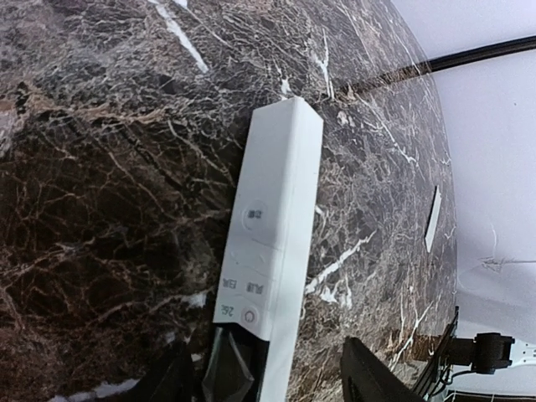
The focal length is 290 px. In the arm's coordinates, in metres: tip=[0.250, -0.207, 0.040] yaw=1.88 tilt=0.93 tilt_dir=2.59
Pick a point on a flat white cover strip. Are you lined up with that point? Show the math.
Flat white cover strip: pixel (433, 219)
Spot straight below the gripper: (264, 353)
Error right in the image: about 0.402 m
Error up in the image: about 0.062 m
Image right, in the arm's axes = (cos(yaw), sin(yaw)) = (cos(1.88), sin(1.88)) = (-0.304, 0.953)
Image up, in the arm's axes = (-sin(yaw), cos(yaw)) = (-0.953, -0.304)
Move = error right * image right + error up * image up = 0.402 * (-0.304, 0.953) + 0.062 * (-0.953, -0.304) = (-0.181, 0.364) m
Target = tip + move = (0.250, -0.207) + (-0.181, 0.364) = (0.069, 0.157) m
Length of the move = sqrt((-0.181)^2 + 0.364^2) = 0.407 m
Lined up (within 0.02 m)? 0.407 >= 0.02, so no
